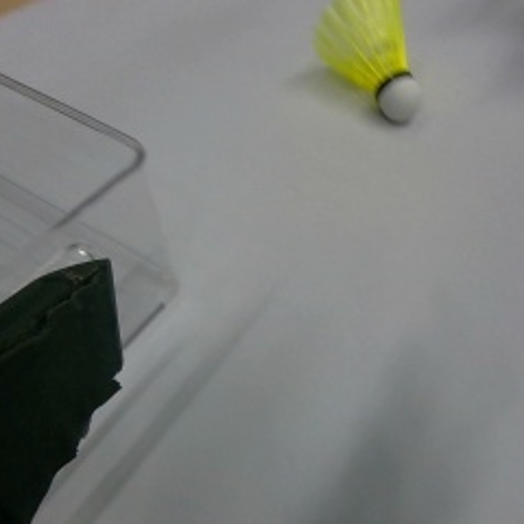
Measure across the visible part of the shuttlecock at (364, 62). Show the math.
Real span ≈ 4.9 cm
Opposite edges: (332, 70), (407, 53)
Apparent span = √((407 − 332)² + (70 − 53)²) = 77 px
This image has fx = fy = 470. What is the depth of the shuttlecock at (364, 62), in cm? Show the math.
Depth = focal length × real span ÷ apparent span = 470 × 4.9 ÷ 77 = 29.9 cm
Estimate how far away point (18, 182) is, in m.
0.25
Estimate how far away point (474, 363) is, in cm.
19.9
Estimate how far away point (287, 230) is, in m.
0.24
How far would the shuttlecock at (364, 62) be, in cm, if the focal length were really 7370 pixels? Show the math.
Depth = focal length × real span ÷ apparent span = 7370 × 4.9 ÷ 77 = 469.0 cm
